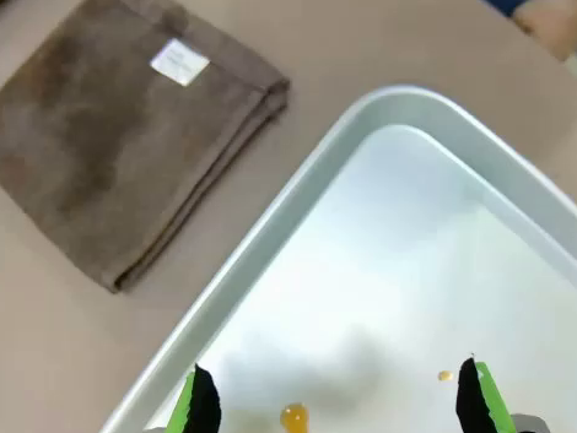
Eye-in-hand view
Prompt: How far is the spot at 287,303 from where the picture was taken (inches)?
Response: 9.6 in

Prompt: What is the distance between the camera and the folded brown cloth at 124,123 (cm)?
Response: 25.5 cm

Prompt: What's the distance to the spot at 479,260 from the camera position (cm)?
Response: 25.9 cm

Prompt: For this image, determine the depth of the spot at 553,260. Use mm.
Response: 262 mm

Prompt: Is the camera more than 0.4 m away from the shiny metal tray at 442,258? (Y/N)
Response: N

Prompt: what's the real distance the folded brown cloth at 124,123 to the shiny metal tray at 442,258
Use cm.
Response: 20.7 cm

